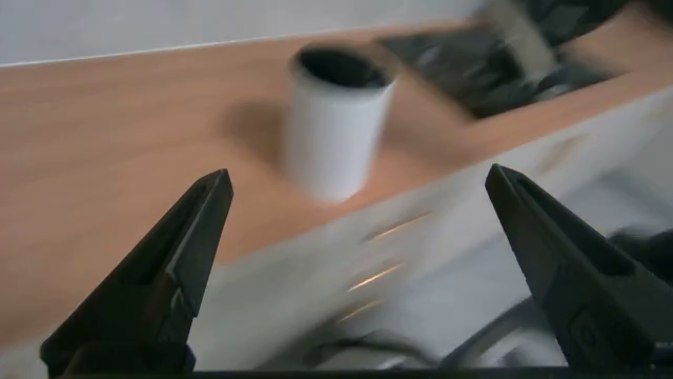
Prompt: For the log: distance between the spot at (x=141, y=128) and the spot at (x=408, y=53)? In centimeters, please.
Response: 74.5 centimeters

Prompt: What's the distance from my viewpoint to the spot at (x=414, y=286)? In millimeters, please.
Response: 1357 millimeters

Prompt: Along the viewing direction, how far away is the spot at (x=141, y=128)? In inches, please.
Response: 23.4 inches

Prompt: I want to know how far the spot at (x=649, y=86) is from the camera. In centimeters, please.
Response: 115.2 centimeters

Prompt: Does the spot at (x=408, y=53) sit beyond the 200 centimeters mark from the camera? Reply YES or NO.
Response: NO

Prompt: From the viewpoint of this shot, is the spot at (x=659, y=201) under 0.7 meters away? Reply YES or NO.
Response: NO

